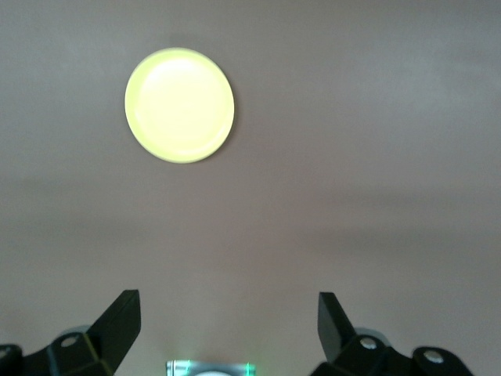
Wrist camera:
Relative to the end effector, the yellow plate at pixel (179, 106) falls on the left.
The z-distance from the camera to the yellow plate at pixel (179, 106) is 52.0 cm.
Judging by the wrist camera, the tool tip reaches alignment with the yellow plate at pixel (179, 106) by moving up.
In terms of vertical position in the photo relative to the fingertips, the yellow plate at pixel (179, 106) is further up.
